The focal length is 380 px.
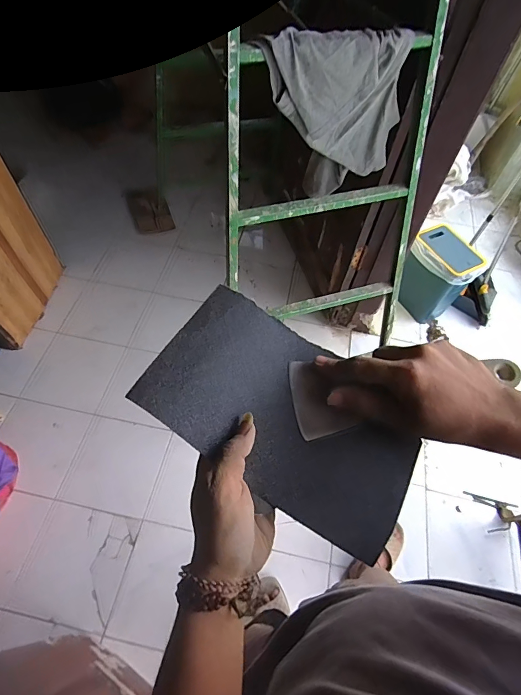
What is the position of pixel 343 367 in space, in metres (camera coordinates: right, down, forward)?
(0.069, 0.017, 0.316)

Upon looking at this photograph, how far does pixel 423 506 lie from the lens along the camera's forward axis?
128.0 centimetres

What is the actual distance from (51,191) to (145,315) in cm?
123.7

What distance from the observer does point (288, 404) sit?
32.8cm

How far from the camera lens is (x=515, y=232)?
6.328ft

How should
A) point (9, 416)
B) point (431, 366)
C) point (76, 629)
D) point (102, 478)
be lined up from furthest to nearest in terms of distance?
point (9, 416) > point (102, 478) > point (76, 629) > point (431, 366)

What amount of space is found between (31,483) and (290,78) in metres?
1.329

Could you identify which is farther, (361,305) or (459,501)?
(361,305)

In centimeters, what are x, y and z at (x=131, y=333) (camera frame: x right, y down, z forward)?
(-53.8, -5.7, 159.3)

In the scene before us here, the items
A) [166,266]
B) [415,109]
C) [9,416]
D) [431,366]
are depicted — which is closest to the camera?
[431,366]

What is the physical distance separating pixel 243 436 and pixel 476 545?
1335 mm

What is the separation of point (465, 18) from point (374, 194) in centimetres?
35.5

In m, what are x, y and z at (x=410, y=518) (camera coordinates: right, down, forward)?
(0.489, 0.556, 1.241)

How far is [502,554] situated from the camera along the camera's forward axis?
1238 millimetres

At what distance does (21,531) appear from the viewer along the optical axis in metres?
1.159

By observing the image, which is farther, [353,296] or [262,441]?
[353,296]

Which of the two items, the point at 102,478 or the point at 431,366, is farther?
the point at 102,478

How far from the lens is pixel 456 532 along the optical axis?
4.137ft

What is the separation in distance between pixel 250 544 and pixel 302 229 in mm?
1604

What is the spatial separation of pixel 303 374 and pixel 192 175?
1.835 meters

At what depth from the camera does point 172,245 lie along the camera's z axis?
185.3 cm

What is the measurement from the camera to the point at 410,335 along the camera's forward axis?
63.66 inches

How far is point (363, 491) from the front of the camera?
0.305 metres
